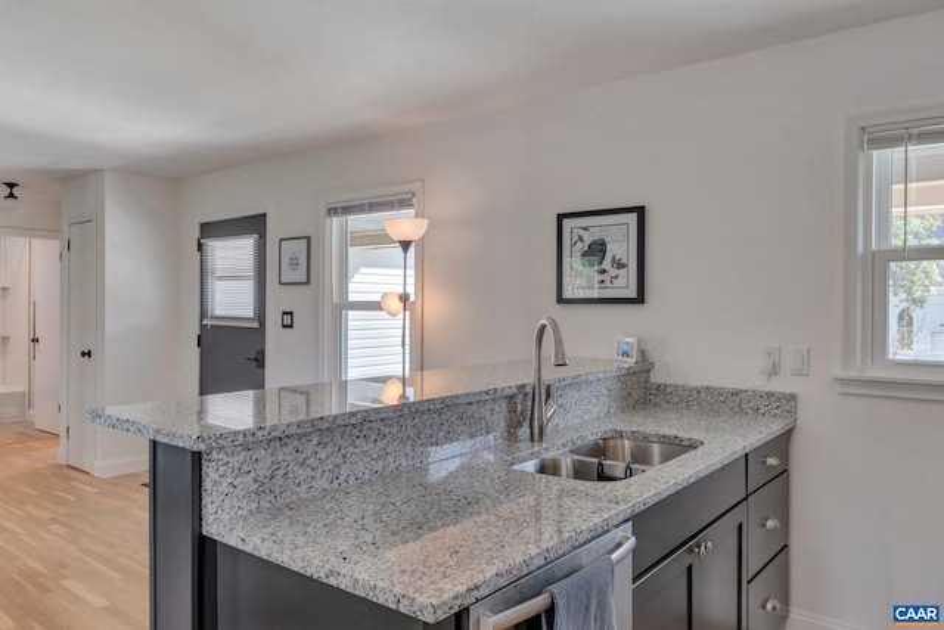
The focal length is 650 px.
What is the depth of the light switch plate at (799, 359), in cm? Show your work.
Opposite edges: (799, 346), (799, 376)
Real size ≈ 11.4 cm
Size in pixels = 376 - 346 = 30 px
Distance from the camera = focal length * real size / size in pixels = 650 * 11.4 / 30 = 247.0 cm
